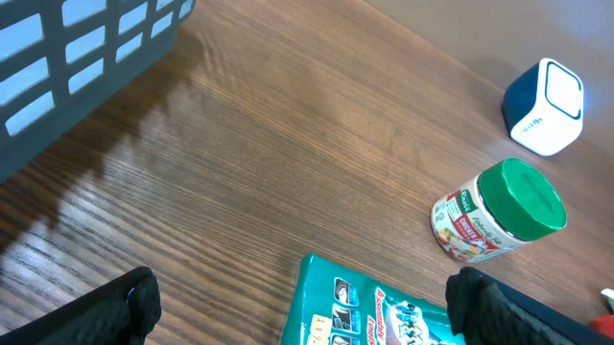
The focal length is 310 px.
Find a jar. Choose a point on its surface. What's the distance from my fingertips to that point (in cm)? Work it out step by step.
Where the fingertips would meet: pixel (304, 283), depth: about 9.5 cm
Jar: pixel (504, 210), depth: about 23.7 cm
Ahead = object depth - fingertip depth = 23.7 - 9.5 = 14.2 cm
Right of the fingertips: about 15.2 cm
Down from the fingertips: about -0.5 cm
Straight-line distance = sqrt(ahead^2 + right^2 + down^2) = sqrt(14.2^2 + 15.2^2 + (-0.5)^2) = 20.8 cm
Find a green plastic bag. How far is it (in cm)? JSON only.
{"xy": [350, 310], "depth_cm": 19.9}
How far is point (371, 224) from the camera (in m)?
0.27
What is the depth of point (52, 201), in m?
0.18
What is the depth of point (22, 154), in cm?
17.5
